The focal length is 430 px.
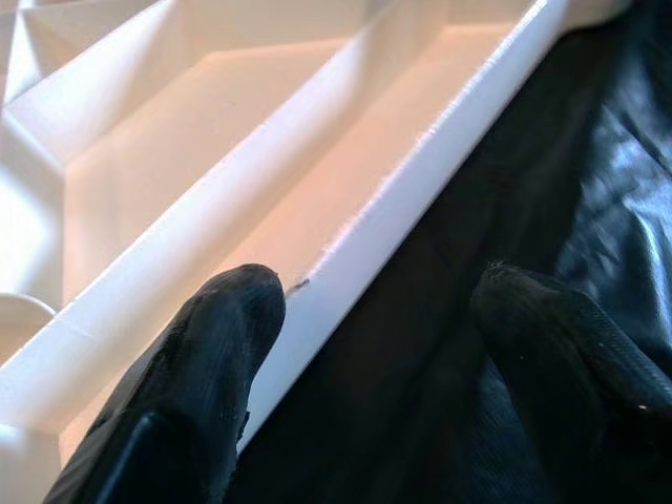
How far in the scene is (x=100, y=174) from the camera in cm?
23.7

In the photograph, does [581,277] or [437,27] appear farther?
[437,27]

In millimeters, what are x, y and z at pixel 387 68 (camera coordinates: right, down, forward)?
(25, -90, 214)

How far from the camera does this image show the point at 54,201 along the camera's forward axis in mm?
228

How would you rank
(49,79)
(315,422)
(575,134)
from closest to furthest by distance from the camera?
(315,422), (575,134), (49,79)

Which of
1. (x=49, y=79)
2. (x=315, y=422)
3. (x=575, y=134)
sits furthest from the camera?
(x=49, y=79)

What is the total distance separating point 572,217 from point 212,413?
0.477ft

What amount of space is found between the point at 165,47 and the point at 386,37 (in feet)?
0.45

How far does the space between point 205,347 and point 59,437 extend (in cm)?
9.9

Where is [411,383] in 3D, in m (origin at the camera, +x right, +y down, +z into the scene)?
(0.023, 0.042, 0.136)

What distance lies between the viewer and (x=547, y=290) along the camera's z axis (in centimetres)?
7.8

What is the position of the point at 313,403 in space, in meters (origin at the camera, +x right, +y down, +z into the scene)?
(-0.008, 0.049, 0.138)

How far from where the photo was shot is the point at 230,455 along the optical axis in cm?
6.8

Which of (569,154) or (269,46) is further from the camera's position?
(269,46)

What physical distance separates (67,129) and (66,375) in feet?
0.57

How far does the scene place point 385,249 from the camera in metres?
0.14

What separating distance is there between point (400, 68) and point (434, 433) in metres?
0.17

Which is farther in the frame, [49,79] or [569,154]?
[49,79]

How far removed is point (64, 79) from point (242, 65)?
0.319 feet

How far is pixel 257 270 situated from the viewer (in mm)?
93

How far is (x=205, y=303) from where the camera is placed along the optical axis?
0.248ft

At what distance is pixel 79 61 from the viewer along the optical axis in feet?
0.79

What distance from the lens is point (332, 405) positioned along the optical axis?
0.14 m
